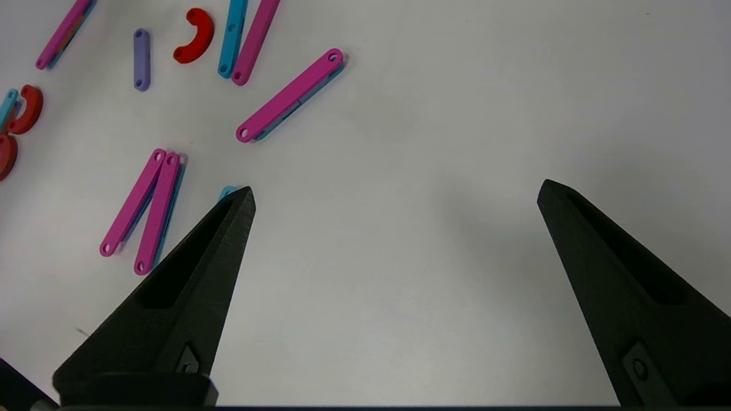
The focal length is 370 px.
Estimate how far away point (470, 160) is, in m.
0.300
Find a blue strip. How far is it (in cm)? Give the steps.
Pixel: (338, 70)
Edge pixels: (256, 140), (344, 64)
Span in pixels = sqrt((344 - 256)**2 + (140 - 64)**2) = 116 px
Actual span ~ 11.4 cm
Distance = focal length * actual span / span in pixels = 370 * 11.4 / 116 = 36.4 cm
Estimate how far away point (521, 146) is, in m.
0.289
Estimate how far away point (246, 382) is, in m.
0.318
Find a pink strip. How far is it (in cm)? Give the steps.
Pixel: (130, 210)
Edge pixels: (104, 256), (164, 150)
Span in pixels = sqrt((164 - 104)**2 + (256 - 150)**2) = 122 px
Actual span ~ 12.9 cm
Distance = focal length * actual span / span in pixels = 370 * 12.9 / 122 = 39.1 cm
